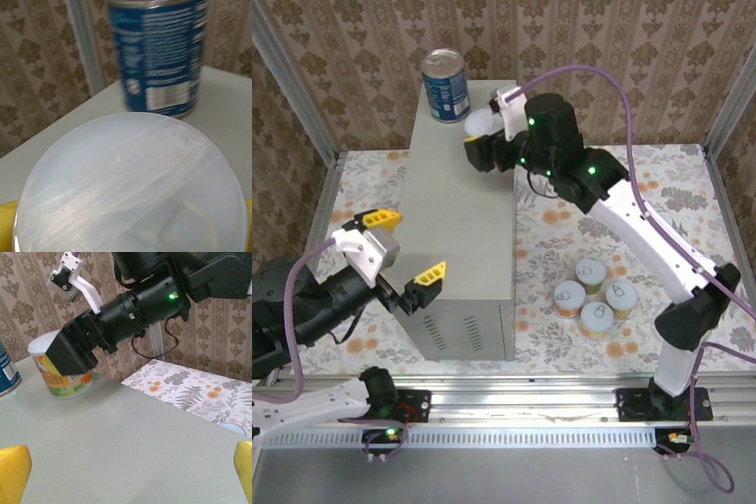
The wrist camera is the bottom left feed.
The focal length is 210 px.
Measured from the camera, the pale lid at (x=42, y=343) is 28.9 centimeters away.
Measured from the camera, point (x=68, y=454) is 22.6 centimeters away.
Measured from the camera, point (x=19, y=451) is 8.7 centimeters away.
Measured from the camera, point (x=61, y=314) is 71.3 centimeters away.
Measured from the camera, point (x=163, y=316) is 26.1 centimeters away.
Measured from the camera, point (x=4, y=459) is 7.8 centimeters away.
